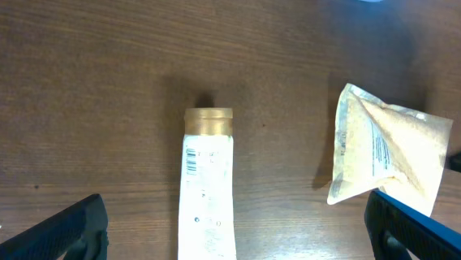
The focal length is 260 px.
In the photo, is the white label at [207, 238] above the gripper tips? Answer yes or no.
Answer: No
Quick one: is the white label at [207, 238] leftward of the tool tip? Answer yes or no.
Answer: Yes
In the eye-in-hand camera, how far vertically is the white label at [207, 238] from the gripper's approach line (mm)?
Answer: Down 142 millimeters
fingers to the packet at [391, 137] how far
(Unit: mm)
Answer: 326 millimeters
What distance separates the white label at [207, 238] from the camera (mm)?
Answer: 248 millimeters
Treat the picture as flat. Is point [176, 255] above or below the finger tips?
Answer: Below
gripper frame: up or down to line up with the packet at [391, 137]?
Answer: Down
